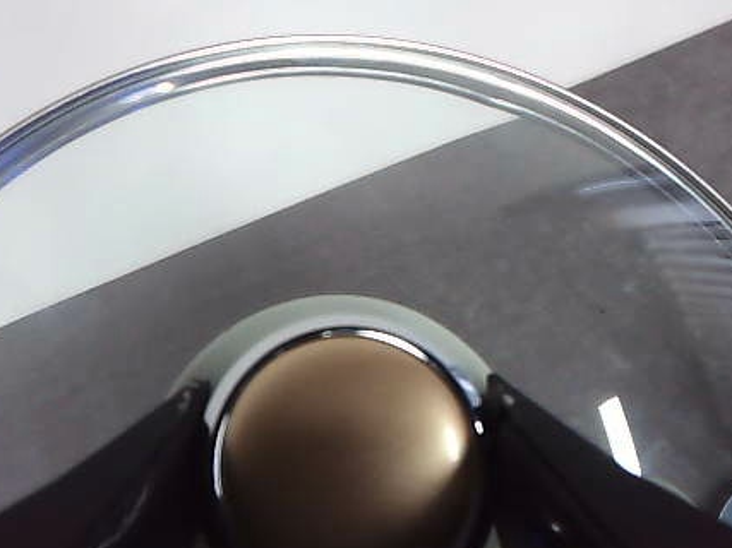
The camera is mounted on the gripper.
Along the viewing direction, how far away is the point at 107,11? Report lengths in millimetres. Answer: 644
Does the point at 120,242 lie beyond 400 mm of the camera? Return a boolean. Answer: true
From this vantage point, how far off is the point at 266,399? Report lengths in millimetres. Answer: 111
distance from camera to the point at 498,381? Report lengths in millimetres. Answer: 127
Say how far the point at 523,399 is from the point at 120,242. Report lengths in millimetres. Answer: 633
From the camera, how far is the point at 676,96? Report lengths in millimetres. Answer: 919
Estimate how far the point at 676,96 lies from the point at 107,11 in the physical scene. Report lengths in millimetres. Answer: 643
